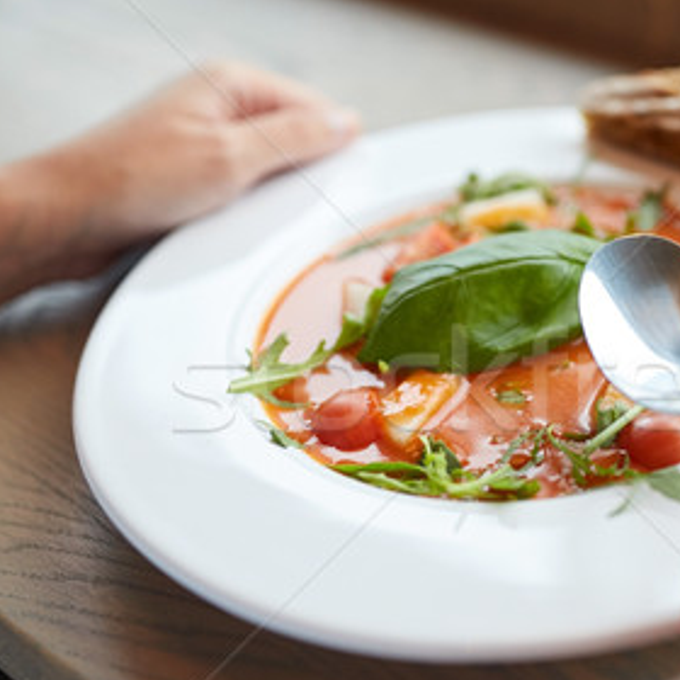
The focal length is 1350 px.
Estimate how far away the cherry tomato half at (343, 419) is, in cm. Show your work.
Edge pixels: (308, 419), (379, 419)
True span ≈ 2.0 cm
Span in the image = 379 − 308 = 71 px
Distance from the camera = focal length × true span ÷ span in the image = 1350 × 2.0 ÷ 71 = 38.0 cm
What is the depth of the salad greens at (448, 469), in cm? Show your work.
Edge pixels: (335, 466), (539, 492)
True span ≈ 5.4 cm
Span in the image = √((539 − 335)² + (492 − 466)²) = 206 px
Distance from the camera = focal length × true span ÷ span in the image = 1350 × 5.4 ÷ 206 = 35.4 cm
